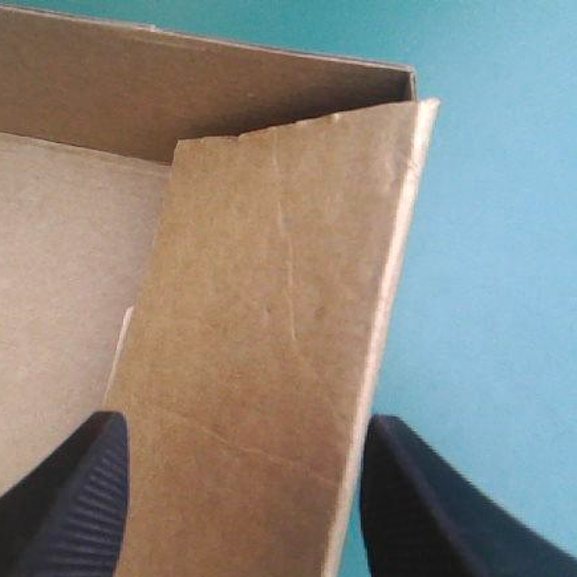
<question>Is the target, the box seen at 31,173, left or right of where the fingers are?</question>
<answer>left</answer>
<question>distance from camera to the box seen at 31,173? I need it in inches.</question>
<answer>10.9</answer>
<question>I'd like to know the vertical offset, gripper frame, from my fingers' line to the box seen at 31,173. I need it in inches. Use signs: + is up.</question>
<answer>0.8</answer>
